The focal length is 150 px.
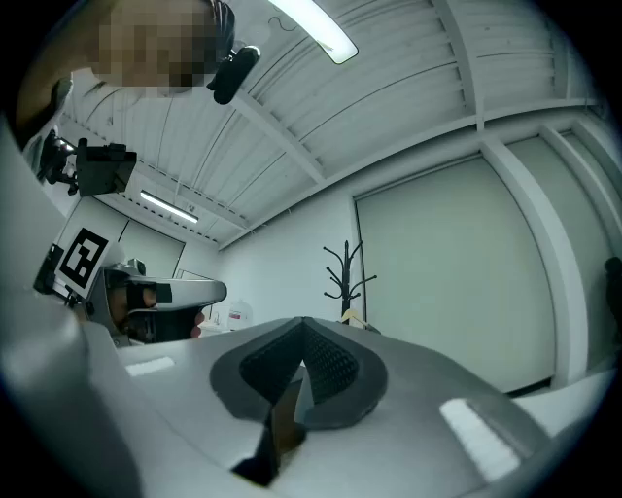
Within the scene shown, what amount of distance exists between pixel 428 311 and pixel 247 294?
2.431m

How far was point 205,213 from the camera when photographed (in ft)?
8.799

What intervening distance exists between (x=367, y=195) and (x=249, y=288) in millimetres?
2264

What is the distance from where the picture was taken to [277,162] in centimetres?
169.3

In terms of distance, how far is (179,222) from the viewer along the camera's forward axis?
301.6cm

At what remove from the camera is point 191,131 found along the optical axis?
3.955 ft

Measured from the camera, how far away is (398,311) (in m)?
1.022

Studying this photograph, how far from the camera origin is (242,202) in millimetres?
2407

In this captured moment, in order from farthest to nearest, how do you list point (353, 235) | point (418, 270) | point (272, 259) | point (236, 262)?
point (236, 262), point (272, 259), point (353, 235), point (418, 270)

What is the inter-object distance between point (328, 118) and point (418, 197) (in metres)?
1.194

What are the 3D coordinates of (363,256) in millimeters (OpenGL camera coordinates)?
(534, -90, -1414)

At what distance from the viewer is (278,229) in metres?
2.339

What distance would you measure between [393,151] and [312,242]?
133.7 cm

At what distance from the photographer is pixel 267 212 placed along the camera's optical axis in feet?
7.900

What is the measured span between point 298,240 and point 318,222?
0.354 m

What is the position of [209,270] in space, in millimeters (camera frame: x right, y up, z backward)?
(-2783, -650, -3562)

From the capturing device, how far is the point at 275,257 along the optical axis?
6.946 feet

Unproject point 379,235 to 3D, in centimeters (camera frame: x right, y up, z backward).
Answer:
(68.4, 11.4, -137.4)

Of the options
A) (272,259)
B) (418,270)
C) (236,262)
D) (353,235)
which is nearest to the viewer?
(418,270)

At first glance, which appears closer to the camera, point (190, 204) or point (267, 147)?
point (267, 147)

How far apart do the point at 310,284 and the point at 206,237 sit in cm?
365.2
